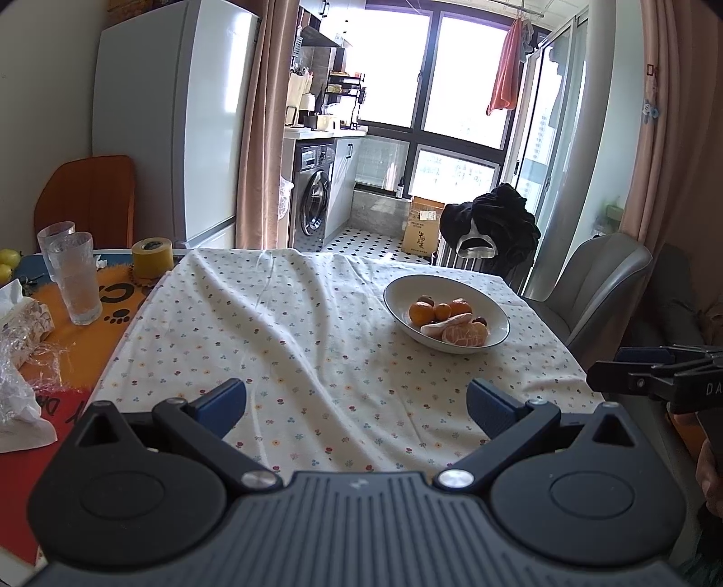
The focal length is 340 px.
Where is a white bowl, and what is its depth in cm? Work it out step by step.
Pixel: (402, 292)
Edges: (383, 294), (507, 335)
Size in the image = sqrt((507 - 383)^2 + (335 - 294)^2) = 131 px
Actual size: about 20.3 cm
Distance = focal length * actual size / size in the image = 340 * 20.3 / 131 = 52.7 cm
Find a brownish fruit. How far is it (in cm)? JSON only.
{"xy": [420, 312], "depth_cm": 49.6}
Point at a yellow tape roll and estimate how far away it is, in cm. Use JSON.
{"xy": [152, 253], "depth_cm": 50.4}
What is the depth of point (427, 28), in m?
2.146
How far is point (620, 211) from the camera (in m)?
1.104
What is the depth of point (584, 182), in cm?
112.2
